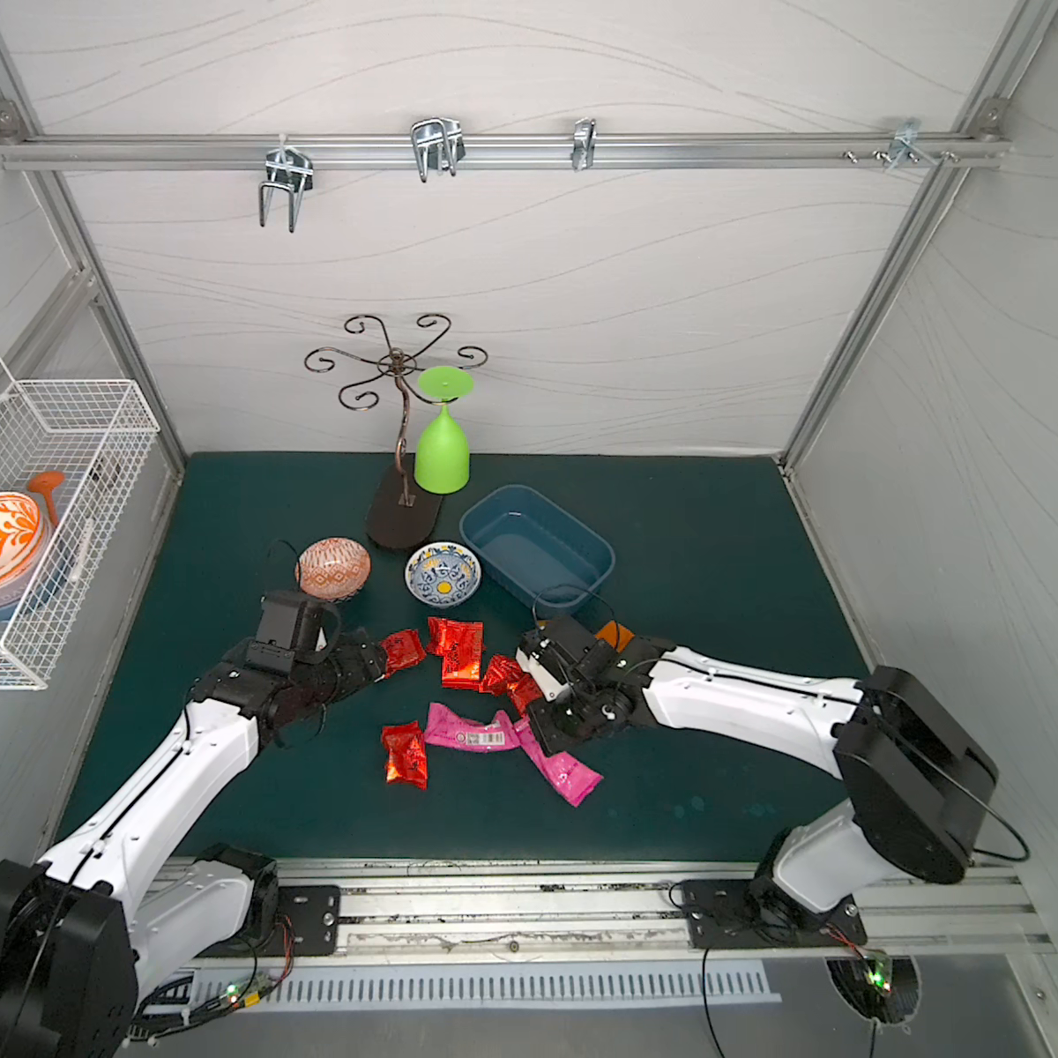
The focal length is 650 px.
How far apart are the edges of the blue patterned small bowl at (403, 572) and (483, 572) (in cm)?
12.8
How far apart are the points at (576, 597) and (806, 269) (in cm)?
61.2
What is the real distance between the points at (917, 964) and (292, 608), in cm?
80.1
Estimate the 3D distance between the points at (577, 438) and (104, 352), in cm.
82.4
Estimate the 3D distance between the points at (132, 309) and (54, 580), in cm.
56.8
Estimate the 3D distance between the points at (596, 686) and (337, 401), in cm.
48.0
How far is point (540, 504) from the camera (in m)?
1.102
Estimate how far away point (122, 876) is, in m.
0.425
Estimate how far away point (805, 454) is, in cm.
123.8
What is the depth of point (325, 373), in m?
0.899
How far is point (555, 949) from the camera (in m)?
0.743
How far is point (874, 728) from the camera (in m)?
0.496
